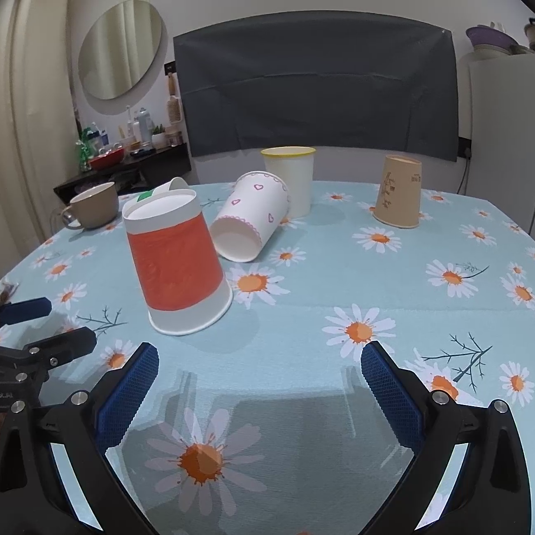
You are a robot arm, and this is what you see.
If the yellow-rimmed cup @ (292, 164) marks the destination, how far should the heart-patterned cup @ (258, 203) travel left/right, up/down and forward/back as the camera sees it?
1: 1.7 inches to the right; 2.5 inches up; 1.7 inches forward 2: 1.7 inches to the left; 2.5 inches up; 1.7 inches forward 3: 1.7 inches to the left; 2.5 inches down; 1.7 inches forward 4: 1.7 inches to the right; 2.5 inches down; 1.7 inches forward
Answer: 1
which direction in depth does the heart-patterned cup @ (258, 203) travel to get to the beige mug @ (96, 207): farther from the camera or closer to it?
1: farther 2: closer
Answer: 1
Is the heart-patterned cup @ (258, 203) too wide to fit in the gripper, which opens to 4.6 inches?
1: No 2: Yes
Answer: 1
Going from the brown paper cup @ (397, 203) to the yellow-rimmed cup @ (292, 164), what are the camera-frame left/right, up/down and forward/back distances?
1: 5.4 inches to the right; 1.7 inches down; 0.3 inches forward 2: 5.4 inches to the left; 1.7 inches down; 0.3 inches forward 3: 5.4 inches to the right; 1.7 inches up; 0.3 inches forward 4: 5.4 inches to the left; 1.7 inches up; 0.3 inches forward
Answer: 4
